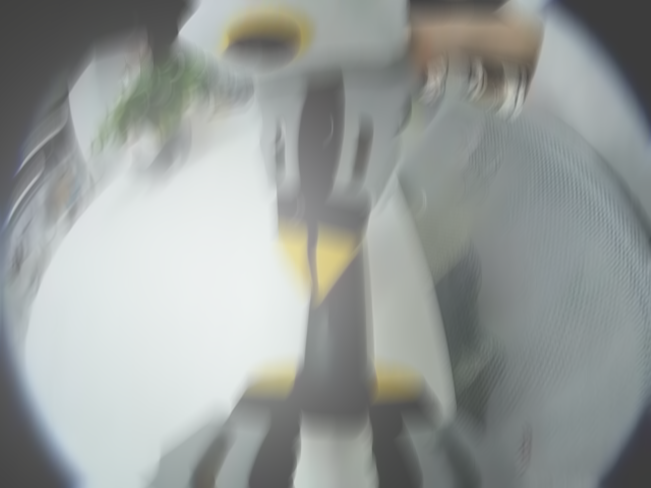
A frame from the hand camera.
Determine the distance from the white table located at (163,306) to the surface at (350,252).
About 0.178 m.
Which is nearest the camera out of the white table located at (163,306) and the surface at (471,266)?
The white table located at (163,306).
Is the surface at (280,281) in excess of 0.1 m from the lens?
Yes.
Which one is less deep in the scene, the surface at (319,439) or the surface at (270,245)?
The surface at (319,439).
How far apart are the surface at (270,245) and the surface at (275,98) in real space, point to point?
About 0.134 m.
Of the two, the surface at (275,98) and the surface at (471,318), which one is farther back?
The surface at (471,318).
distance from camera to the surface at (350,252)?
About 0.110 m.
